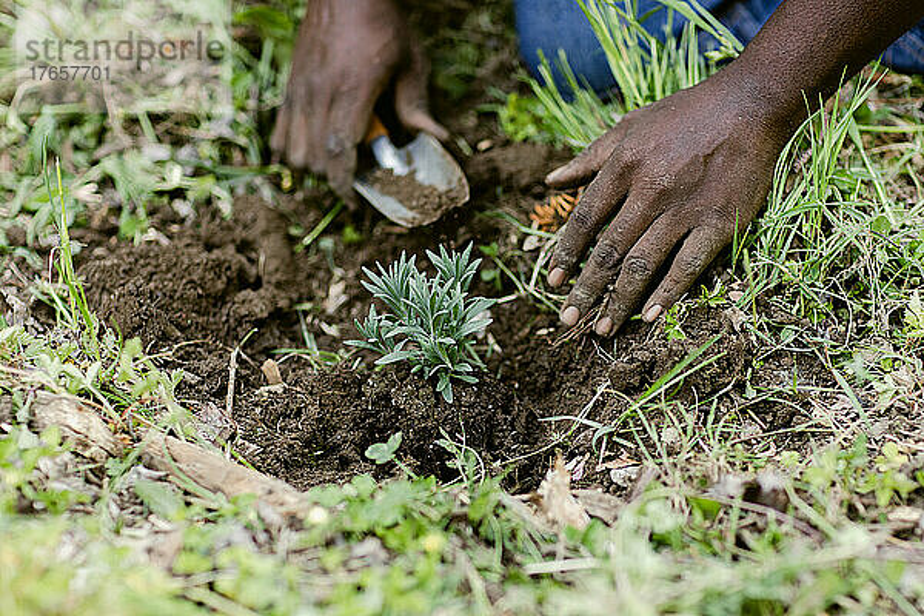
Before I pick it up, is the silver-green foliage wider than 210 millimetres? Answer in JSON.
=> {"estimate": false}
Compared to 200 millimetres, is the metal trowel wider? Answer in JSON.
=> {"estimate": false}
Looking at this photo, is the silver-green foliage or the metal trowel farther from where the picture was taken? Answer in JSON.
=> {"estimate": "metal trowel"}
